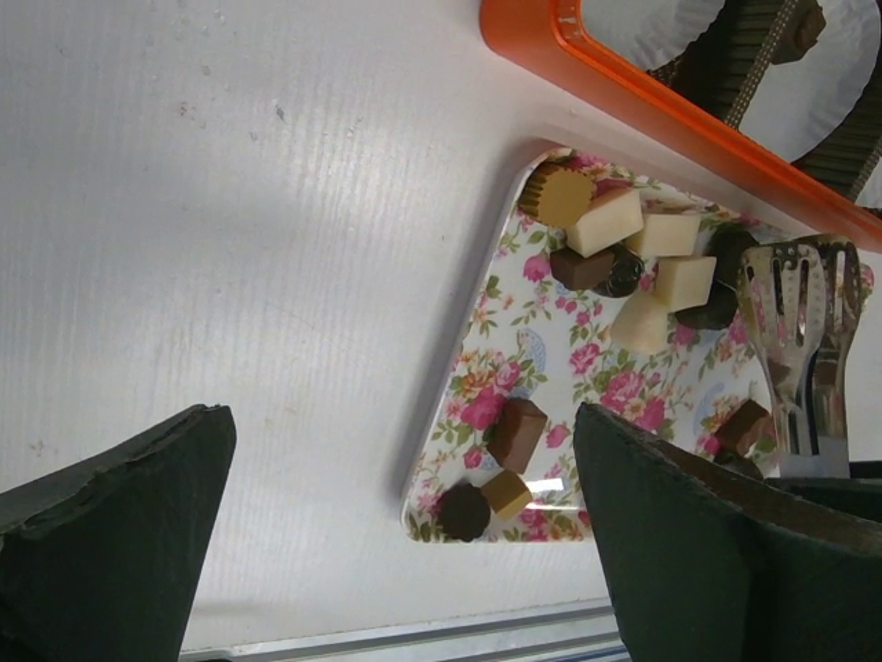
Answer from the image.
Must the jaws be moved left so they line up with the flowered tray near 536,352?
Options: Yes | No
No
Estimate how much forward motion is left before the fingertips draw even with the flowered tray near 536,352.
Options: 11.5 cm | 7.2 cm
11.5 cm
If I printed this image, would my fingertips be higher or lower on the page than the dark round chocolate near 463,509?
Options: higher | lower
higher
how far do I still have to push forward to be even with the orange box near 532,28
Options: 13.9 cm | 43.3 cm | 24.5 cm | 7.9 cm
13.9 cm
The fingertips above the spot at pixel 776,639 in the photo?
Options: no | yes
yes
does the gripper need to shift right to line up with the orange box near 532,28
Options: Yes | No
Yes
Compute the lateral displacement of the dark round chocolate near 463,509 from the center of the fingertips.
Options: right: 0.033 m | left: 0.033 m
right: 0.033 m
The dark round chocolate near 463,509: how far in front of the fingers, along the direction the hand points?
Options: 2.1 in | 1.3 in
2.1 in
